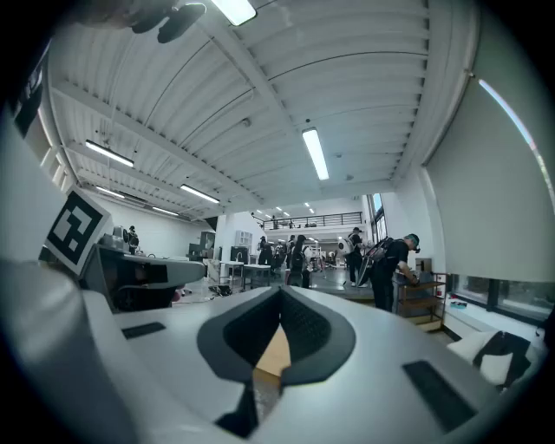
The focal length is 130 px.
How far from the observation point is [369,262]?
1.513 meters

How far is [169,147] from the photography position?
1.719 m

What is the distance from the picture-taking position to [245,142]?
191.3 cm

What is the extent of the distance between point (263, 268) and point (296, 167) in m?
2.636

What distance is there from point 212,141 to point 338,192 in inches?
117.98

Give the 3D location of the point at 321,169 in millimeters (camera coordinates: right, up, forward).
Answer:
(690, 896, 2036)

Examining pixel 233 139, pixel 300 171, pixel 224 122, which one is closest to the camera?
pixel 224 122

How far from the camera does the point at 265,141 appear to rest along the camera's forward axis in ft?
6.272

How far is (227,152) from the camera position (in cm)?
210.9

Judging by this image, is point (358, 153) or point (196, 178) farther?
point (196, 178)

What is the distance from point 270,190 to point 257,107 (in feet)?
7.586

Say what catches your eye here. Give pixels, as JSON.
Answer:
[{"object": "table", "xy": [273, 355]}]

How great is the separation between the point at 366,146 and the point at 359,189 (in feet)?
4.420

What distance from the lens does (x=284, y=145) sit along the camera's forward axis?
1975 mm

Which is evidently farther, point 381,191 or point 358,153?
point 381,191

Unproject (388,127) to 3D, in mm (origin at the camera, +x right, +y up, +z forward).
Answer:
(1588, 1402, 1338)

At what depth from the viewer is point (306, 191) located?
3.536m

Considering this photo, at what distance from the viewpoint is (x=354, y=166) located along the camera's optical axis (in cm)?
235.8
